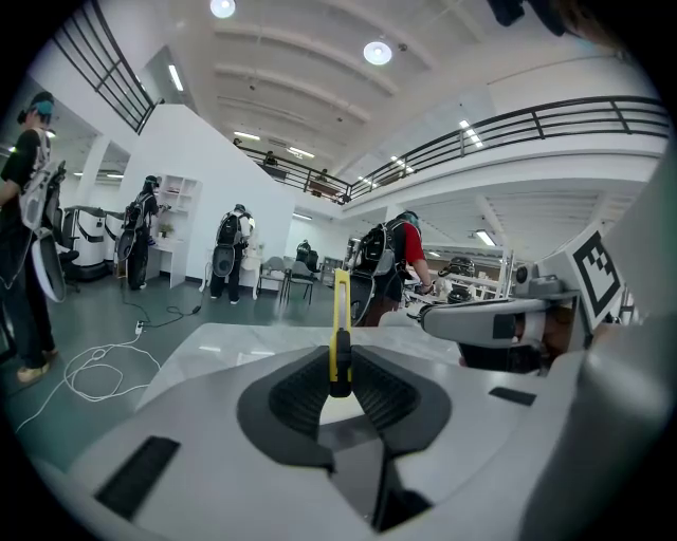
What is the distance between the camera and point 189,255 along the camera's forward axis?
2254mm

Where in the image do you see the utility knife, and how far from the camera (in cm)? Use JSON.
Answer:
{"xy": [340, 316], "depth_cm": 13.0}

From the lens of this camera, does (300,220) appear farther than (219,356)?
Yes

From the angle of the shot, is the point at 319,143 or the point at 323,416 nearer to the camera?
the point at 323,416

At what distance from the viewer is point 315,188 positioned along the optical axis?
452.2 cm

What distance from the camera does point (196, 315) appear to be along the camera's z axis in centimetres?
150.7

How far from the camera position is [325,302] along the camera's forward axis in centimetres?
341.2

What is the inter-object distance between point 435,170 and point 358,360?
9.460 ft

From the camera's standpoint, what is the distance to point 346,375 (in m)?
0.103

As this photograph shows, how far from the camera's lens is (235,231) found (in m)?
2.040

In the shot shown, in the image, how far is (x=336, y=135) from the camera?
405.2 cm

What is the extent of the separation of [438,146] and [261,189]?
3.470m

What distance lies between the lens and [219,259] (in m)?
1.979

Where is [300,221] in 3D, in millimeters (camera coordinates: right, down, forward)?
(-1132, -1507, 4737)

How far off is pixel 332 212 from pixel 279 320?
370.2 cm

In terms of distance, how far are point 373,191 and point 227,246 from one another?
3307mm

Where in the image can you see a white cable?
(96, 370)

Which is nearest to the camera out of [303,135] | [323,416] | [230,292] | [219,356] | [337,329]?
[337,329]

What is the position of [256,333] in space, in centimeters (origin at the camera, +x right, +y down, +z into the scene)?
(-25.5, 20.0, 45.1)

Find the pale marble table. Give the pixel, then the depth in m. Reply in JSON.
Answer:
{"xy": [243, 344], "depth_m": 0.377}
